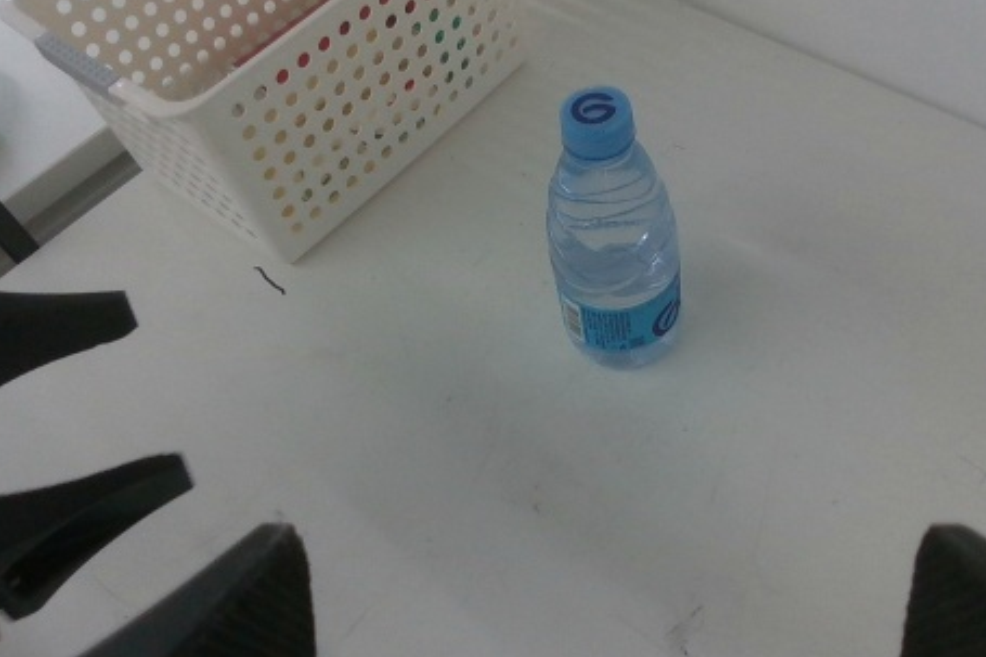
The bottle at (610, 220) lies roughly 13.3 in from the fingertips.
